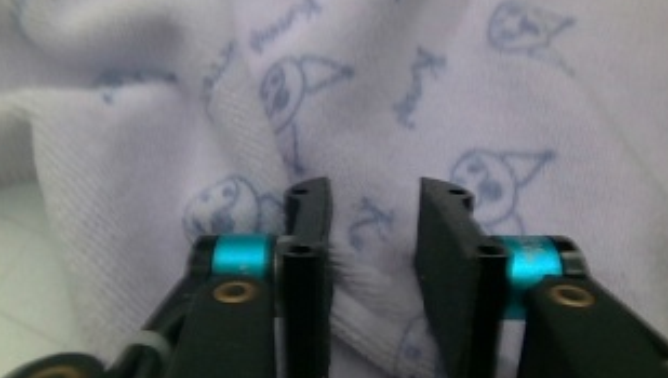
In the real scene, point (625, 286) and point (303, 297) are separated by 0.070 m, point to point.
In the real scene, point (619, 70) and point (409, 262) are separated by 0.093 m, point to point.
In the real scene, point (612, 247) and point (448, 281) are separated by 0.044 m, point to point.
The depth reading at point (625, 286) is 0.098 m.
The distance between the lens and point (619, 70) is 0.139 m.
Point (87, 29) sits 0.110 m from the camera.
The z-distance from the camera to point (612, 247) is 0.101 m.
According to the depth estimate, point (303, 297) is 0.074 m from the camera.
